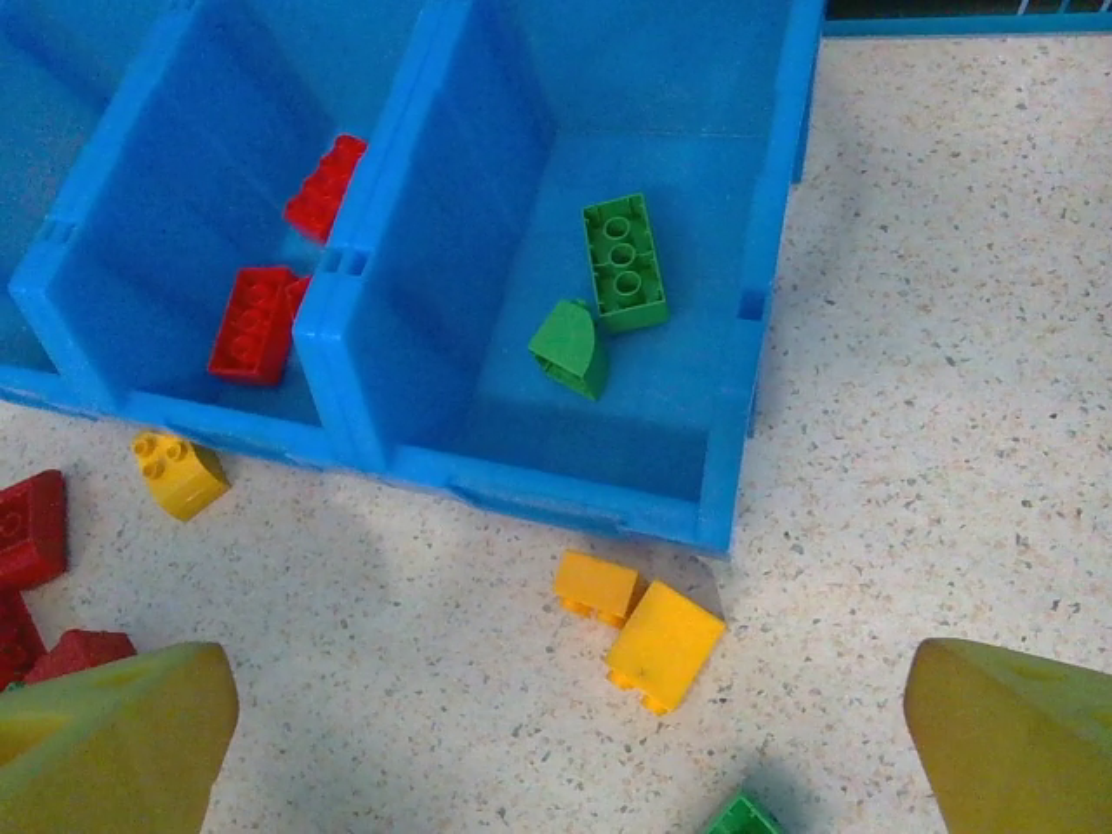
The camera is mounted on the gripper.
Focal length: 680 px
**distance from the yellow lego seen at [657, 655] to the green lego seen at [631, 303] in cm? Format: JSON**
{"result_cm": 15.9}

**I'm about to grab the green lego seen at [631, 303]. How wide is it in cm? Format: JSON**
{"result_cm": 3.1}

**Is the yellow lego seen at [657, 655] nearer the camera than the green lego seen at [631, 303], or is it the reverse? Format: JSON**
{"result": "yellow lego"}

**Not the length, the width: how wide is the yellow lego seen at [657, 655] in cm? Format: JSON**
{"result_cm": 3.1}

